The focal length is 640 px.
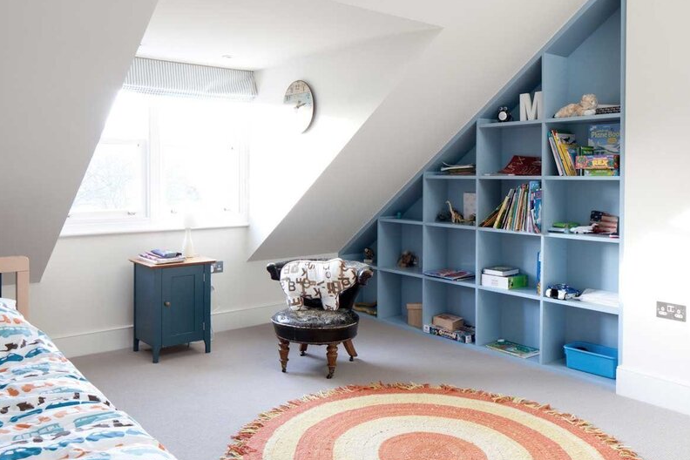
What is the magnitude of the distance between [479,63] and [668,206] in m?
1.35

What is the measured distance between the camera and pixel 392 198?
16.7ft

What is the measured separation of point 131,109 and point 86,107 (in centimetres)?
168

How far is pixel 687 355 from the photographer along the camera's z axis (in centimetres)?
336

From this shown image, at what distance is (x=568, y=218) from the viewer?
4.28 meters

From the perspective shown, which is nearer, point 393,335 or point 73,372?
point 73,372

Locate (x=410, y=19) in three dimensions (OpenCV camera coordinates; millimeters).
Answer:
(340, -1090, 3295)

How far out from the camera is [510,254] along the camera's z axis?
15.4 feet

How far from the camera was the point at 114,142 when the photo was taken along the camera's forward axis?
4.49 m

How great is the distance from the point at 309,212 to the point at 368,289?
126cm

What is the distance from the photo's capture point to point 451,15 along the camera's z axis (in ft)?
11.0

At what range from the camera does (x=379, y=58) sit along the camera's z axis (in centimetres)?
387

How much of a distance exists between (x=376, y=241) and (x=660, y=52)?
2792 mm

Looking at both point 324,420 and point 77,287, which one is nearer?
point 324,420

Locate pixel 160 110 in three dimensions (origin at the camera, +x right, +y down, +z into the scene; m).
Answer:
(-1.36, -0.89, 4.68)

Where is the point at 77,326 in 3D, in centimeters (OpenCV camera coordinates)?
(-181, 65, 431)

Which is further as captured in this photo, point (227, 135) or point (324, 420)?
point (227, 135)

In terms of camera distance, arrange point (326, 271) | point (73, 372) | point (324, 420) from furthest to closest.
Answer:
point (326, 271) → point (324, 420) → point (73, 372)

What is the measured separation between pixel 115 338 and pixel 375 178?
2162mm

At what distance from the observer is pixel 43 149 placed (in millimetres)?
3052

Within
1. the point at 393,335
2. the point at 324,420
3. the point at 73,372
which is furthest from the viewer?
the point at 393,335

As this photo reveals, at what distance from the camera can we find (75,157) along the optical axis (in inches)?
125

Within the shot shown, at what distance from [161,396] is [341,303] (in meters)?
1.28
